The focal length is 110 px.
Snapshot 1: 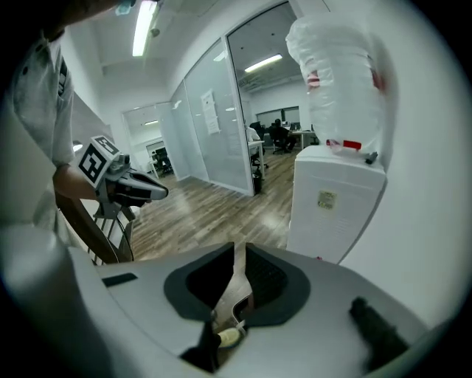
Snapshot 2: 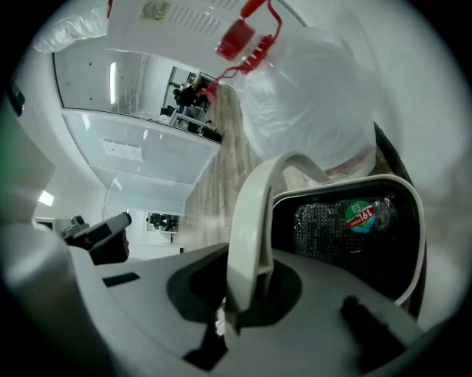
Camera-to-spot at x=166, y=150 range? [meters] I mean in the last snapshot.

The depth is 1.34 m.

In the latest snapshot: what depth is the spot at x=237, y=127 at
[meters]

Somewhere near 1.14 m.

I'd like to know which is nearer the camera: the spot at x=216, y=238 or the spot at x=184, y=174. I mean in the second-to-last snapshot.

It looks like the spot at x=216, y=238 is nearer.

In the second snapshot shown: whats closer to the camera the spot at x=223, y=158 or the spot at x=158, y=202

Pretty sure it's the spot at x=223, y=158.

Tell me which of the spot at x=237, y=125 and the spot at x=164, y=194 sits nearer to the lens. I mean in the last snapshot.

The spot at x=237, y=125 is closest.

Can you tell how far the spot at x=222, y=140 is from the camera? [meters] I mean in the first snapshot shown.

Roughly 1.65 m from the viewpoint.

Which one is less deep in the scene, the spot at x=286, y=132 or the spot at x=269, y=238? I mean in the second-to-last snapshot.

That's the spot at x=269, y=238.

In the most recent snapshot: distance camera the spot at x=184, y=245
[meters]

I'd estimate 2.60 m.

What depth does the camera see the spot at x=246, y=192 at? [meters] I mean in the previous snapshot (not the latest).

I'd say 1.81 m.

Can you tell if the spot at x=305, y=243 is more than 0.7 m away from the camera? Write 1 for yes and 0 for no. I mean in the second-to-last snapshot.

0

